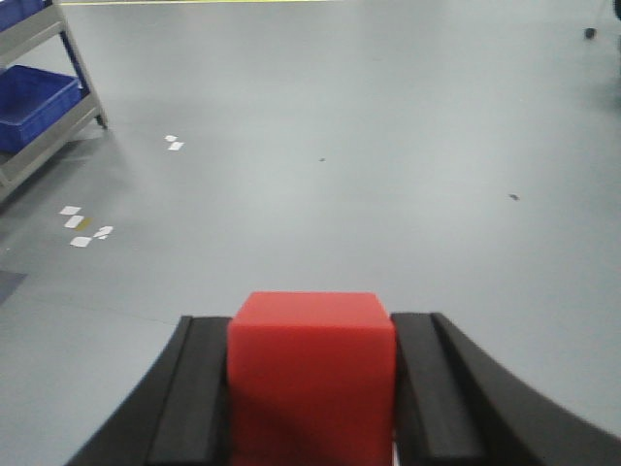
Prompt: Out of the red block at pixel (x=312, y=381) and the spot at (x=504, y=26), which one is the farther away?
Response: Seen from the camera, of the red block at pixel (x=312, y=381) and the spot at (x=504, y=26) the further one is the spot at (x=504, y=26).

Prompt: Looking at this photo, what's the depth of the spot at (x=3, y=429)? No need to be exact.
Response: Looking through the camera, the spot at (x=3, y=429) is about 1209 mm away.

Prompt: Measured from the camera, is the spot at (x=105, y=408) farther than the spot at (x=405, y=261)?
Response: no

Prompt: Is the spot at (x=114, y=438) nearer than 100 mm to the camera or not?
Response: yes

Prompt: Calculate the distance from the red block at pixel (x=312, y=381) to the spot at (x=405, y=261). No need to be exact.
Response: The distance separating the red block at pixel (x=312, y=381) and the spot at (x=405, y=261) is roughly 1373 mm.

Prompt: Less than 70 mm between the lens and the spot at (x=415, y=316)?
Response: no

